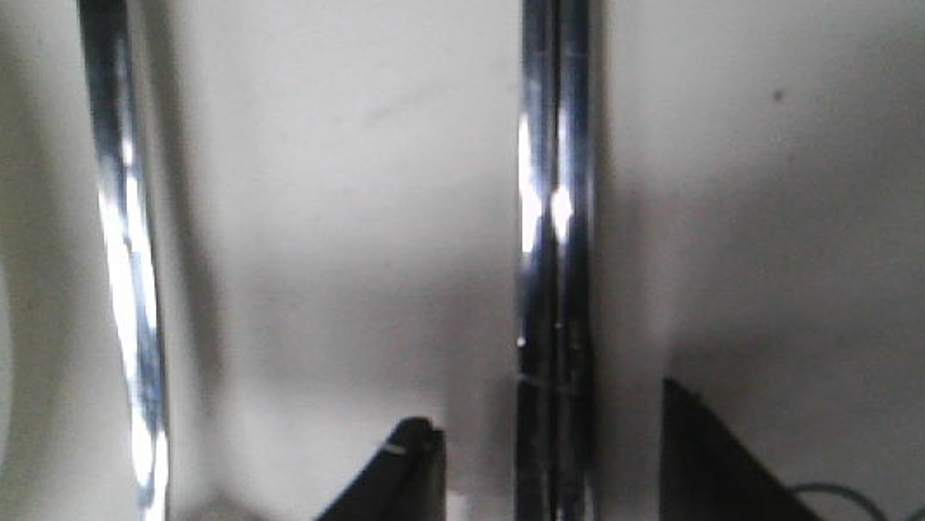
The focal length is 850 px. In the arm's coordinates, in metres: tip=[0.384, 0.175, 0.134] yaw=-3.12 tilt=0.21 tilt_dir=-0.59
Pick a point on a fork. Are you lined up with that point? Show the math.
Fork: at (124, 266)
Spot straight below the gripper: (574, 442)
Gap right in the image: about -0.066 m
Gap up in the image: about 0.027 m
Image right, in the arm's axes = (cos(yaw), sin(yaw)) = (cos(-3.12), sin(-3.12)) = (-1.000, -0.022)
Image up, in the arm's axes = (-sin(yaw), cos(yaw)) = (0.022, -1.000)
Move = gap right * image right + gap up * image up = -0.066 * (-1.000, -0.022) + 0.027 * (0.022, -1.000) = (0.067, -0.026) m
Target = tip + move = (0.384, 0.175) + (0.067, -0.026) = (0.451, 0.149) m
Length of the move = sqrt(0.067^2 + (-0.026)^2) = 0.072 m
Lined up (within 0.02 m)? 0.072 >= 0.02, so no
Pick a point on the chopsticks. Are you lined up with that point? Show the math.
Chopsticks: at (559, 247)
Spot straight below the gripper: (574, 442)
Gap right in the image: about -0.002 m
Gap up in the image: about 0.029 m
Image right, in the arm's axes = (cos(yaw), sin(yaw)) = (cos(-3.12), sin(-3.12)) = (-1.000, -0.022)
Image up, in the arm's axes = (-sin(yaw), cos(yaw)) = (0.022, -1.000)
Move = gap right * image right + gap up * image up = -0.002 * (-1.000, -0.022) + 0.029 * (0.022, -1.000) = (0.003, -0.029) m
Target = tip + move = (0.384, 0.175) + (0.003, -0.029) = (0.387, 0.146) m
Length of the move = sqrt(0.003^2 + (-0.029)^2) = 0.029 m
Lined up (within 0.02 m)? 0.029 >= 0.02, so no
